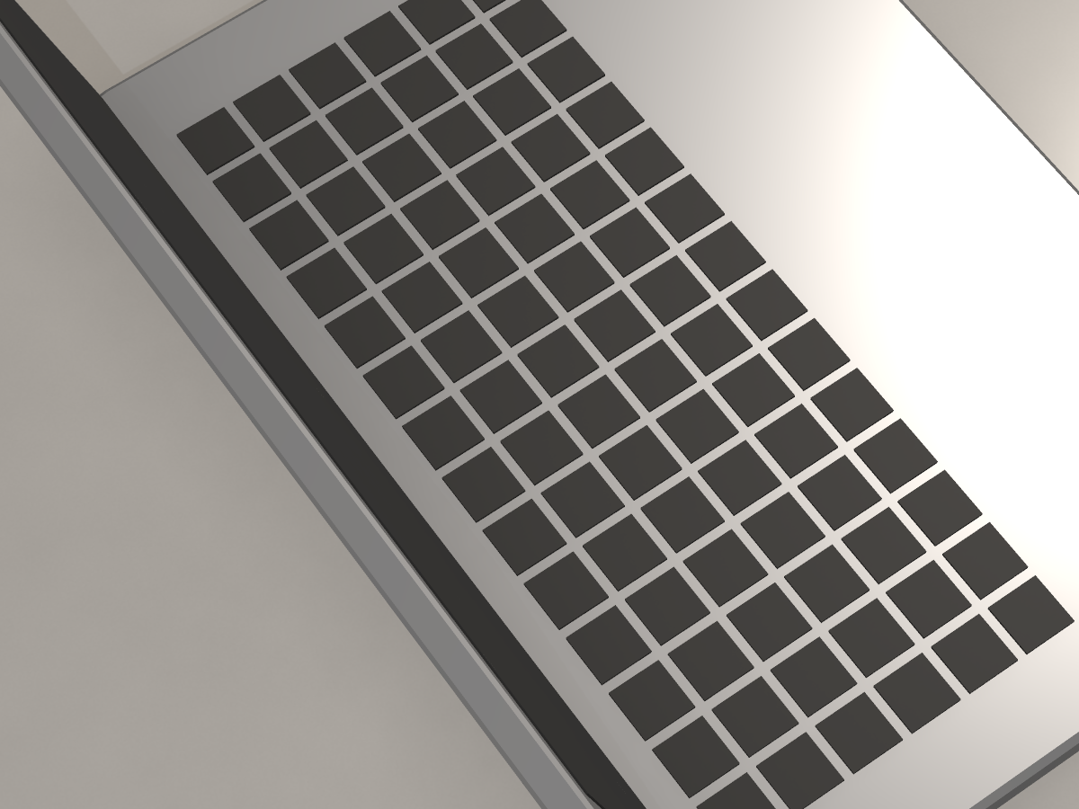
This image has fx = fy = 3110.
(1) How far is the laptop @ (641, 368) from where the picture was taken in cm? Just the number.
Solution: 84.7
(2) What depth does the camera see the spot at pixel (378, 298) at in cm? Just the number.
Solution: 85.8
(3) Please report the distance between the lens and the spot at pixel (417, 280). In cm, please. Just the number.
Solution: 86.0
